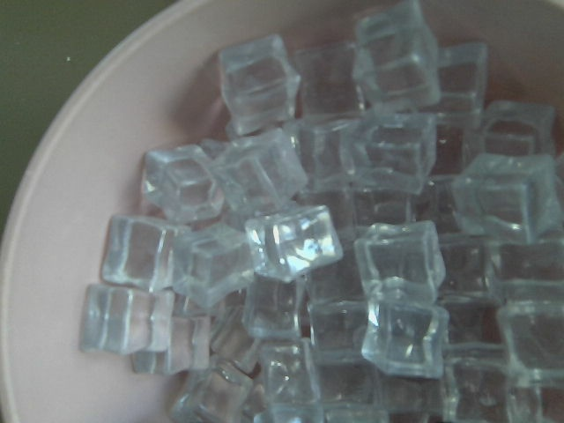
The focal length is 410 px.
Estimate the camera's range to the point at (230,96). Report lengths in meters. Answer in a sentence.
The point at (230,96) lies at roughly 0.151 m from the camera.

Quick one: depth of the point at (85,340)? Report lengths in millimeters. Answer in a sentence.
The z-distance from the camera to the point at (85,340) is 146 mm.

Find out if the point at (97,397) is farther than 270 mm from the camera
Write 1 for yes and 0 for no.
0

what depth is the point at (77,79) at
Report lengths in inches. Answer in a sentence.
The range from the camera to the point at (77,79) is 8.8 in.

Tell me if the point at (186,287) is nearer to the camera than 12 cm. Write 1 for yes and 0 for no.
0

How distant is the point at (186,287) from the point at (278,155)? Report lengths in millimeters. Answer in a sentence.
As the crow flies, the point at (278,155) to the point at (186,287) is 63 mm.

